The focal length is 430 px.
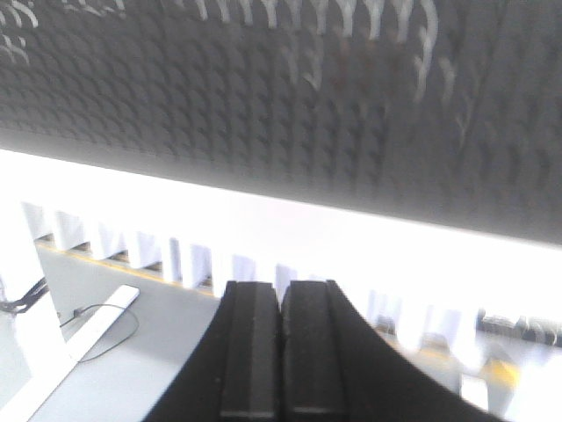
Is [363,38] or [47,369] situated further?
[47,369]

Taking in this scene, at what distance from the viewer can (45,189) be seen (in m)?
0.389

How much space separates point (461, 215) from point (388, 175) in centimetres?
5.8

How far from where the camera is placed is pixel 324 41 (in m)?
0.279

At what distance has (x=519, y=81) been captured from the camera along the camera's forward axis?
0.257 meters

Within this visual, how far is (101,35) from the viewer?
0.326 metres

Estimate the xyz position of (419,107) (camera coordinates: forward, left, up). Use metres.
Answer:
(0.281, -0.088, 0.058)

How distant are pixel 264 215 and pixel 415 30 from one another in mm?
168

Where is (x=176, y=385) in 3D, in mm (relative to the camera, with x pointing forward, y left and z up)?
(73, 18, -31)

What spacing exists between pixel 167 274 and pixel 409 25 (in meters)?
1.306

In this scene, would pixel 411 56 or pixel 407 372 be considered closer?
pixel 407 372

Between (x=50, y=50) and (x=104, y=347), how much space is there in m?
1.109

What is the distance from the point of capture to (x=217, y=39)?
0.981 feet

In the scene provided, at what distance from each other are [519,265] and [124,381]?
44.64 inches

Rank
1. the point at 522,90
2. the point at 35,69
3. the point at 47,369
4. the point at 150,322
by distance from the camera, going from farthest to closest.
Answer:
1. the point at 150,322
2. the point at 47,369
3. the point at 35,69
4. the point at 522,90

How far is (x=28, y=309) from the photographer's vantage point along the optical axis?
3.321 feet

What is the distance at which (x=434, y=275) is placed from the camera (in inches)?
11.80

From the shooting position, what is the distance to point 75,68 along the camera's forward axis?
0.346 m

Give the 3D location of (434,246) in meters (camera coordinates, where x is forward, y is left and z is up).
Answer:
(0.308, -0.107, -0.034)

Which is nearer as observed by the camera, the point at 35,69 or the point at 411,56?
the point at 411,56

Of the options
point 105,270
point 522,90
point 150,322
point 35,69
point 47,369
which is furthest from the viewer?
point 105,270

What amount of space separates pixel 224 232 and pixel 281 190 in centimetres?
5.6

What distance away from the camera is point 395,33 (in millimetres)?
265
